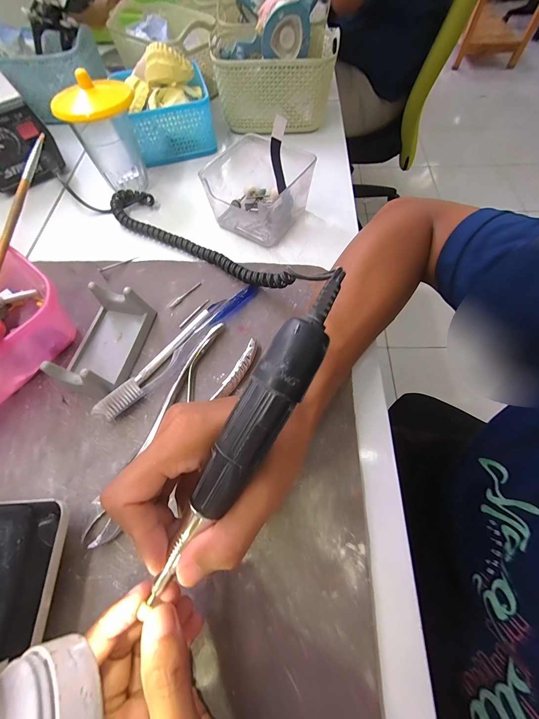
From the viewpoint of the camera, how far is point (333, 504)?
210mm

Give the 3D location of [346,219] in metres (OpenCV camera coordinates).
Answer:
(0.095, -0.172, 0.348)

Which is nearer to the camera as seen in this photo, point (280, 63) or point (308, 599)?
point (308, 599)

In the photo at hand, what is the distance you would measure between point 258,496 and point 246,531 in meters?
0.017

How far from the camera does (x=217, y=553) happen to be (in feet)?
0.428

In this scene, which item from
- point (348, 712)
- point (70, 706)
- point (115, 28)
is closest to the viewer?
point (70, 706)

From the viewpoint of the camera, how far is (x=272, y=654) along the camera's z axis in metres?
0.174

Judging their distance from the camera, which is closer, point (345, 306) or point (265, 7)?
point (345, 306)

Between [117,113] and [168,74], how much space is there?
115 millimetres

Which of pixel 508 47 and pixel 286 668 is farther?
pixel 508 47

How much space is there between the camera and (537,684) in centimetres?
20.8

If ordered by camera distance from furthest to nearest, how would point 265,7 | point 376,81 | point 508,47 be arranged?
point 508,47 > point 376,81 > point 265,7

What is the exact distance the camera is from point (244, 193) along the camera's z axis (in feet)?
1.177

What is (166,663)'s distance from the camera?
0.129m

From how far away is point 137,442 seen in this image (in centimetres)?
23.5

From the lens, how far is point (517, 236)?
0.214 m

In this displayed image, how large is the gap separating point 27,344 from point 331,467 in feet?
0.915

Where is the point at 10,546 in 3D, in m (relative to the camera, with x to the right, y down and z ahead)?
(-0.146, 0.105, 0.159)

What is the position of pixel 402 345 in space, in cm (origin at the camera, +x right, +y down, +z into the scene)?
(53.1, -5.4, 112.4)

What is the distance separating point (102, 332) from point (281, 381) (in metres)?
0.229

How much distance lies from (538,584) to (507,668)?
0.227 feet

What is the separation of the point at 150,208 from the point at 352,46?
101.7 centimetres

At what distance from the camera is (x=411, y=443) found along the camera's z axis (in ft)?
1.449
